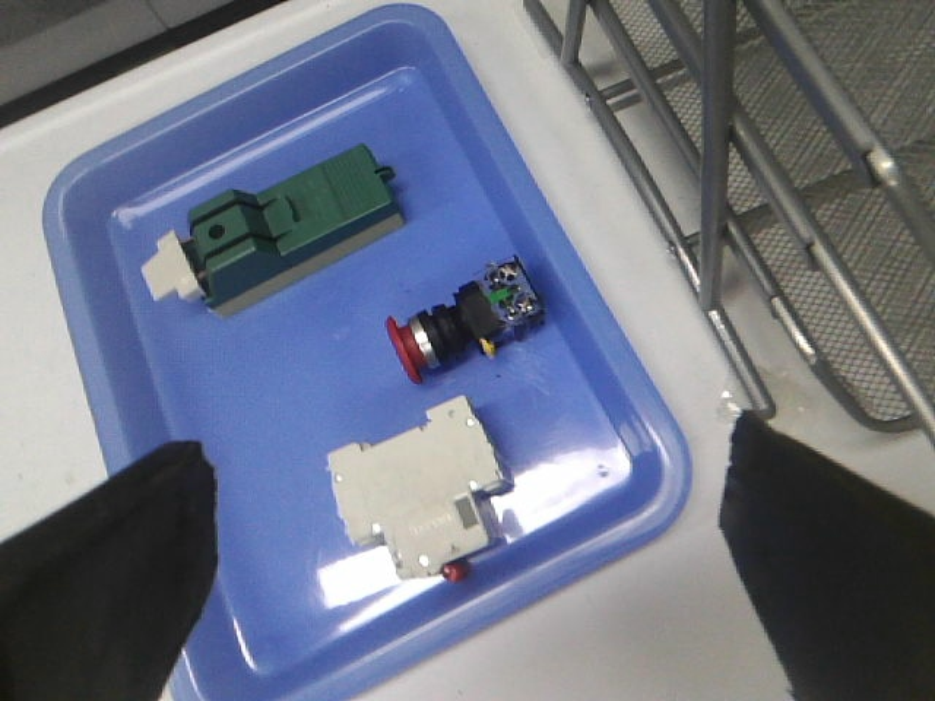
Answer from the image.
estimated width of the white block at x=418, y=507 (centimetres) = 8
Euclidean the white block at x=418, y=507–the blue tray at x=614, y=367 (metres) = 0.11
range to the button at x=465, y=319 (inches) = 14
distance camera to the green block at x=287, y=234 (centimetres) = 38
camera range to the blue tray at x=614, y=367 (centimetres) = 34
